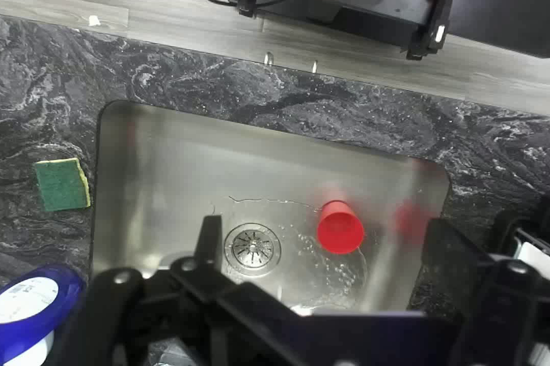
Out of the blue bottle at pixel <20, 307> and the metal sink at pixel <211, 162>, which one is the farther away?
the metal sink

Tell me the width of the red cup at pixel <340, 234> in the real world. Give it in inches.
3.1 in

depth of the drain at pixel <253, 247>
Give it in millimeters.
747 mm

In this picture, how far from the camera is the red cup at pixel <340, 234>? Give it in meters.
0.634 m

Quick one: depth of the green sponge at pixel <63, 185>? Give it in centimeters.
57.9 cm

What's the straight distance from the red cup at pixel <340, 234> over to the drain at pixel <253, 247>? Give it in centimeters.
19.1 cm

